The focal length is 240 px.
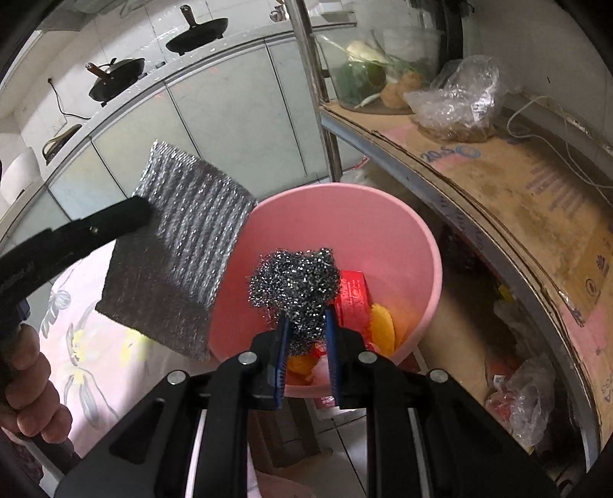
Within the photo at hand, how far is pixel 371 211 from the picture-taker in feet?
0.838

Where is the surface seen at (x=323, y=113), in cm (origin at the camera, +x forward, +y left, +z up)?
(42.1, -3.1, 28.2)

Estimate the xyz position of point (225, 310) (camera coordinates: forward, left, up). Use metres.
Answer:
(0.234, 0.088, -0.062)

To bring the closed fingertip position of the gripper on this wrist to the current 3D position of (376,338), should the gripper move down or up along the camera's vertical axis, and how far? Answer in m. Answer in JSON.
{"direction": "down", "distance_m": 0.081}

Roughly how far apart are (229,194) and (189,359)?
0.138 m

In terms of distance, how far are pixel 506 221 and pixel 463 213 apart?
44 millimetres

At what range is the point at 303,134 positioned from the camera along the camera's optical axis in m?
0.932

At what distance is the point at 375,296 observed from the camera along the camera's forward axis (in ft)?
1.114

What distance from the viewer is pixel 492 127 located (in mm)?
201

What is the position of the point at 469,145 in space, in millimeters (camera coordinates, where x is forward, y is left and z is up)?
(215, -197, 130)

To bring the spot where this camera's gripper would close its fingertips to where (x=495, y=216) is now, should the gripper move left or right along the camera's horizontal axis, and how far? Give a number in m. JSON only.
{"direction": "right", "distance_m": 0.155}

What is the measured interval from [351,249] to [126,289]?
10.53 inches

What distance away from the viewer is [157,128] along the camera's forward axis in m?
0.685

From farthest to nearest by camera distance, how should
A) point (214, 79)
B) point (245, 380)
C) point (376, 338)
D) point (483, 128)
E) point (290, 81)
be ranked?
point (290, 81), point (214, 79), point (376, 338), point (483, 128), point (245, 380)

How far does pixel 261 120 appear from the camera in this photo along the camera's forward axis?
831 mm

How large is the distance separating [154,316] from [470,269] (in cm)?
65.2

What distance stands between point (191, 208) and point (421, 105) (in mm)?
282

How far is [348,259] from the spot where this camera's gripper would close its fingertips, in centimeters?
21.0

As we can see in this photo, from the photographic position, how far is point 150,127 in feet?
2.202

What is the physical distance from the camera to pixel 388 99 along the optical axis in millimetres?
307

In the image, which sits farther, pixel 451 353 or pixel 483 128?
pixel 451 353

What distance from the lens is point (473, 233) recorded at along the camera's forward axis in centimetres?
18.9

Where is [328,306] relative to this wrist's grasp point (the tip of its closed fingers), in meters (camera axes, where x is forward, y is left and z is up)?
(-0.018, -0.009, 0.011)

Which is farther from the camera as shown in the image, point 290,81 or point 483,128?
point 290,81

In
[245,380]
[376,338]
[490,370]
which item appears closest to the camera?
[245,380]

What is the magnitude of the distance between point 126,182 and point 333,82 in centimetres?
93.2
